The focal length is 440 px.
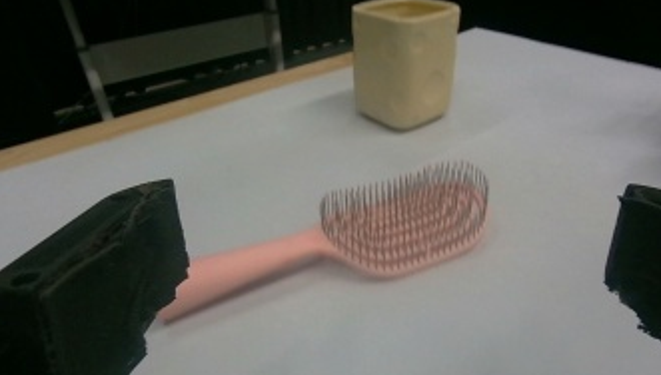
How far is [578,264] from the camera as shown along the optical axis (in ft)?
0.889

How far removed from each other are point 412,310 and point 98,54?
1.683m

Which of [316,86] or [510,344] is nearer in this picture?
[510,344]

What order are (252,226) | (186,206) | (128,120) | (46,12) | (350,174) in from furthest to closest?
(46,12), (128,120), (350,174), (186,206), (252,226)

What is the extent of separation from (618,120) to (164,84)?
2.075 metres

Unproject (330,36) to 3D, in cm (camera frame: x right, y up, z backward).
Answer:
(0.3, 88.6, -253.9)

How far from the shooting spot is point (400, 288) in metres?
0.265

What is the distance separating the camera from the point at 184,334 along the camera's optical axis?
0.246 m

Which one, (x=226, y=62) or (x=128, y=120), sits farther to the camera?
(x=226, y=62)

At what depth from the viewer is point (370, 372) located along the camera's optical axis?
0.220m

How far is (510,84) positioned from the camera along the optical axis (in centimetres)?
52.1

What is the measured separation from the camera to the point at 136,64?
1674 mm

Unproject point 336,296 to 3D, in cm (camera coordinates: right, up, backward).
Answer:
(0.4, -6.5, -26.2)

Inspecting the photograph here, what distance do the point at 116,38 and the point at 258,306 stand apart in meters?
1.754

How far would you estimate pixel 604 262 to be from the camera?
271 mm

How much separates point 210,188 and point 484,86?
0.347 metres

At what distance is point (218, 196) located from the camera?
0.355m
